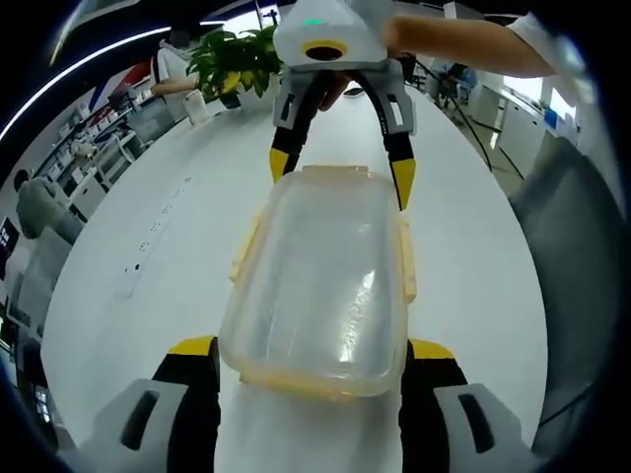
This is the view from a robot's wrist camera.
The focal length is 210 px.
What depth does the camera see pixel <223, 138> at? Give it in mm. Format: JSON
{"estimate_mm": 467}
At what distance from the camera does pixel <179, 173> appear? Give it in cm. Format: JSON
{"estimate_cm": 39.7}
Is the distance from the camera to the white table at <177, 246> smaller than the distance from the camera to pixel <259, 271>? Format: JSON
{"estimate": false}
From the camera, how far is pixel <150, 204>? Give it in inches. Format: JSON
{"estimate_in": 13.7}
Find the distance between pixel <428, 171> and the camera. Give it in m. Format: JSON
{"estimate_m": 0.277}
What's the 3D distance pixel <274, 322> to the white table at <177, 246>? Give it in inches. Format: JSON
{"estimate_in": 8.5}
